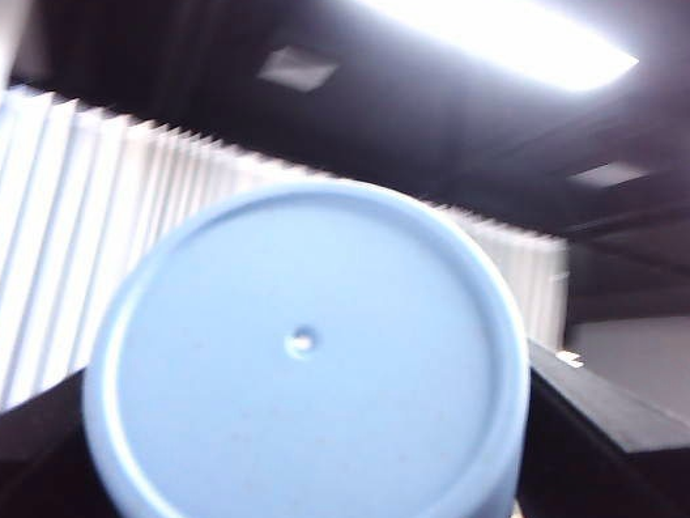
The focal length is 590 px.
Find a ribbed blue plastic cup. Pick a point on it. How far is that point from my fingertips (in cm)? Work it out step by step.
Where the fingertips would meet: pixel (324, 332), depth ≈ 13.3 cm
Ribbed blue plastic cup: pixel (310, 359), depth ≈ 9.7 cm
Ahead = object depth - fingertip depth = 9.7 - 13.3 = -3.6 cm
Right of the fingertips ≈ -0.2 cm
Down from the fingertips ≈ -0.3 cm
Total distance = sqrt(ahead^2 + right^2 + down^2) = sqrt((-3.6)^2 + (-0.2)^2 + (-0.3)^2) = 3.6 cm
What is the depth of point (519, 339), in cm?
9.8
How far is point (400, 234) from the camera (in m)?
0.11
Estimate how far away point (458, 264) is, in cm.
10.6
